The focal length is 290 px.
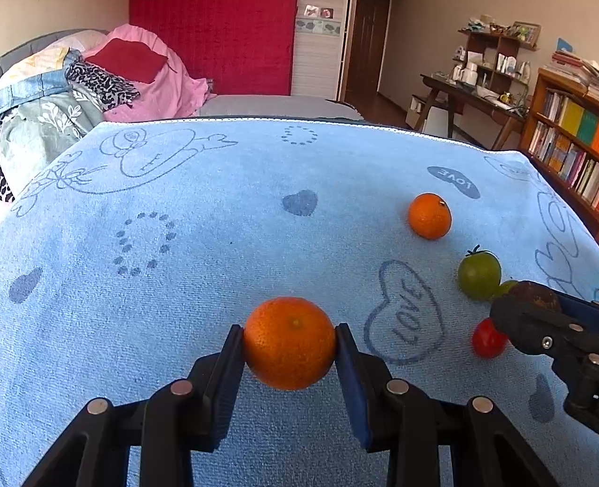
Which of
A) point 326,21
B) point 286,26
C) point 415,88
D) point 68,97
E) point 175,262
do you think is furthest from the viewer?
point 415,88

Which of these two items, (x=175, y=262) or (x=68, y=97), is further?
(x=68, y=97)

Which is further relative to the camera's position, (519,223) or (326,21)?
(326,21)

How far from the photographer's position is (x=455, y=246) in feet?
0.759

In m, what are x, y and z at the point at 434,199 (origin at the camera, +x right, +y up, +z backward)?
(0.114, 0.038, -0.224)

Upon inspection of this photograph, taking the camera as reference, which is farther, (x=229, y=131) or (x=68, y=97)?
(x=68, y=97)

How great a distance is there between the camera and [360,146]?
0.366 meters

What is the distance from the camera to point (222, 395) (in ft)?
0.252

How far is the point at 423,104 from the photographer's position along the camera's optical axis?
98.63 inches

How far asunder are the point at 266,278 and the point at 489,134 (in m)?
2.613

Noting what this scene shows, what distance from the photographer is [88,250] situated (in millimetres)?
178

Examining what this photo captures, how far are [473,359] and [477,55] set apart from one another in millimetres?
2845

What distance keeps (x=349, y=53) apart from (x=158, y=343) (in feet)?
11.728

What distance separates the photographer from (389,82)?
13.873ft

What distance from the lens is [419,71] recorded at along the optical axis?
312.8 cm

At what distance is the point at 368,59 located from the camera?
4479 mm

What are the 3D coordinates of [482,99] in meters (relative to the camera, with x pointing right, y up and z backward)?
(1.183, 0.940, -1.430)

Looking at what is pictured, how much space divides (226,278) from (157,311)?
4.8 cm

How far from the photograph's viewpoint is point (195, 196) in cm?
23.6

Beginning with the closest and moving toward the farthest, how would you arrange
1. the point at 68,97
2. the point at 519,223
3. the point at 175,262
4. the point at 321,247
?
the point at 175,262, the point at 321,247, the point at 519,223, the point at 68,97

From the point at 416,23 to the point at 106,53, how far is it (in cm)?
394.2

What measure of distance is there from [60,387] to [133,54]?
5.984 ft

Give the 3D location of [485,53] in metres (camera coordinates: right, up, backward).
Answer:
(1.657, 1.701, -1.762)
